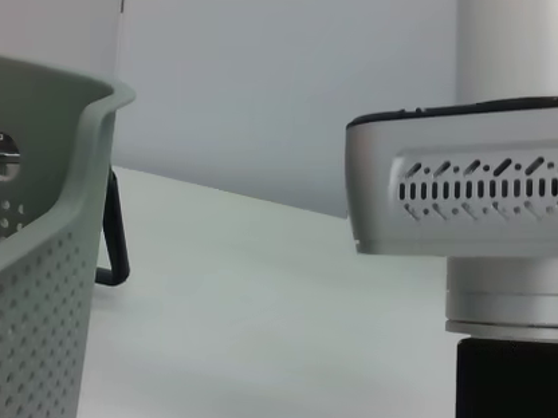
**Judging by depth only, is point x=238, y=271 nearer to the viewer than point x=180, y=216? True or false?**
True

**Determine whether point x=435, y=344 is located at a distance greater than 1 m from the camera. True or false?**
False

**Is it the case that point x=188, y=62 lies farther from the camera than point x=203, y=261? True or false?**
True

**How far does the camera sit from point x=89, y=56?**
0.856 m

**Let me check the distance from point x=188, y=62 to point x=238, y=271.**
0.318 m

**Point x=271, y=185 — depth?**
0.925 m

